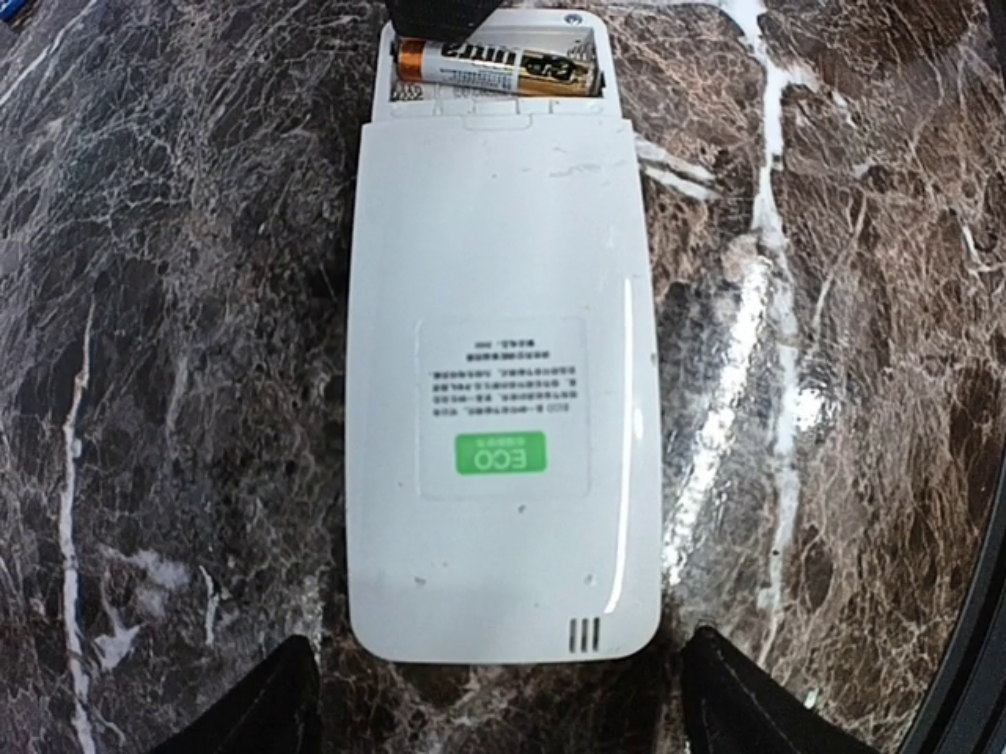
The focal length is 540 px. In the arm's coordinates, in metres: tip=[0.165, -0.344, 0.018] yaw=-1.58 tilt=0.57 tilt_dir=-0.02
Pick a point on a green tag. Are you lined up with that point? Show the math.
Green tag: pixel (500, 451)
Going straight down, the gripper lands at: (501, 651)
Error right in the picture ≈ 0.000 m
Error up in the picture ≈ 0.041 m
Picture right, in the arm's axes = (cos(yaw), sin(yaw)) = (cos(-1.58), sin(-1.58)) = (-0.009, -1.000)
Picture up, in the arm's axes = (-sin(yaw), cos(yaw)) = (1.000, -0.009)
Move = error right × picture right + error up × picture up = 0.000 × (-0.009, -1.000) + 0.041 × (1.000, -0.009) = (0.041, 0.000) m
Target = tip + move = (0.165, -0.344) + (0.041, 0.000) = (0.206, -0.344) m
Distance to move = √(0.041² + 0.000²) = 0.041 m
Lined up (within 0.02 m)? 0.041 ≥ 0.02, so no
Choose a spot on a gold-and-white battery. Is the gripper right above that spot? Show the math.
Gold-and-white battery: pixel (480, 66)
Going straight down, the gripper lands at: (501, 651)
Error right in the picture ≈ -0.003 m
Error up in the picture ≈ 0.121 m
Picture right, in the arm's axes = (cos(yaw), sin(yaw)) = (cos(-1.58), sin(-1.58)) = (-0.009, -1.000)
Picture up, in the arm's axes = (-sin(yaw), cos(yaw)) = (1.000, -0.009)
Move = error right × picture right + error up × picture up = -0.003 × (-0.009, -1.000) + 0.121 × (1.000, -0.009) = (0.121, 0.002) m
Target = tip + move = (0.165, -0.344) + (0.121, 0.002) = (0.286, -0.342) m
Distance to move = √(0.121² + 0.002²) = 0.121 m
Lined up (within 0.02 m)? 0.121 ≥ 0.02, so no
